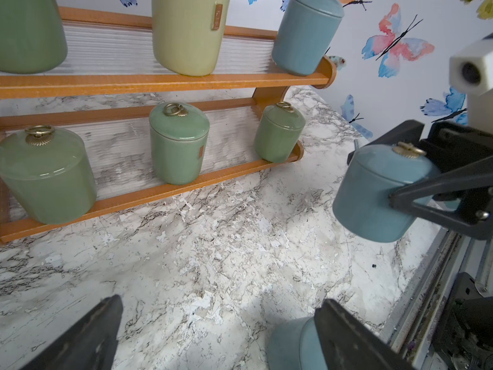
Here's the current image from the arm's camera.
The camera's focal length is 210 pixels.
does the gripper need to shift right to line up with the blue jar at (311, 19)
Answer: yes
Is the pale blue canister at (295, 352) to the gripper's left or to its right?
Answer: Right.
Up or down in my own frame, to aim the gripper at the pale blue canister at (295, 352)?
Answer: You'd move down.
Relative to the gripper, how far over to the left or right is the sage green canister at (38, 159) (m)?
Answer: 0.166 m left or so.
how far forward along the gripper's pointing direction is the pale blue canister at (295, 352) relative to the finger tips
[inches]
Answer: Something like 1.9 in.
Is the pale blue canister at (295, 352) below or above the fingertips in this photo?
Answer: In the photo, the pale blue canister at (295, 352) is below the fingertips.
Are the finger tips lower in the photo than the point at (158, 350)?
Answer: No.
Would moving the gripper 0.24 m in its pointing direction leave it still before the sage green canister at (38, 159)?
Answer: no
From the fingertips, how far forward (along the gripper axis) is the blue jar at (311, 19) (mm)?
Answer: 263 mm more.
